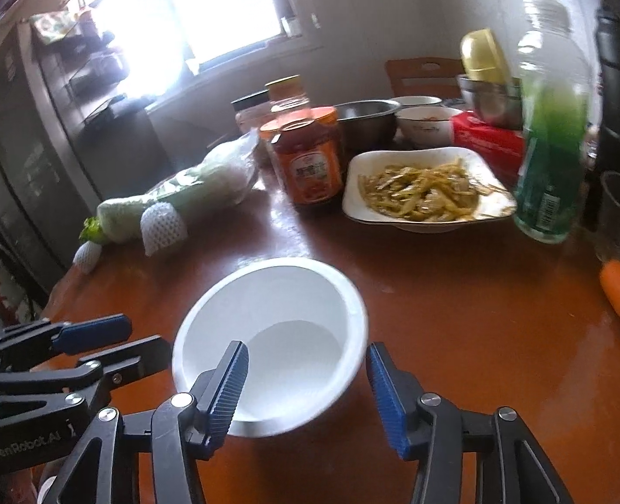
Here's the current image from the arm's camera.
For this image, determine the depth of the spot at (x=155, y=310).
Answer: It's 0.249 m away.
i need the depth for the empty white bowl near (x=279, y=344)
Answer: 0.175 m.
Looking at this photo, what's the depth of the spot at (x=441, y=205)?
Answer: Close to 0.221 m.
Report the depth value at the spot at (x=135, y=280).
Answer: The spot at (x=135, y=280) sits about 0.308 m away.
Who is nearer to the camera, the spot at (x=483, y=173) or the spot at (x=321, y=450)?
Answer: Looks like the spot at (x=321, y=450).
